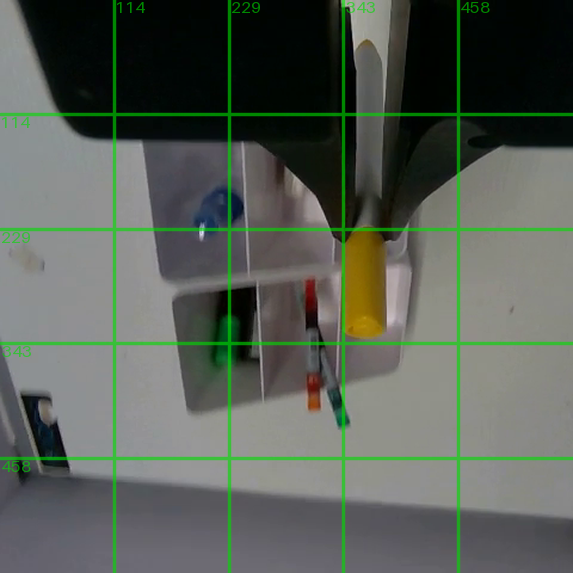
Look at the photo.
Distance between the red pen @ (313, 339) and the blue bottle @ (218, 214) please approx 125 millimeters
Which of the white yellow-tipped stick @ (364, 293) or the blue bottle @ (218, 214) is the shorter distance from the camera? The white yellow-tipped stick.
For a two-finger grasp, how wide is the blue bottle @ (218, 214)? Roughly 22 millimeters.
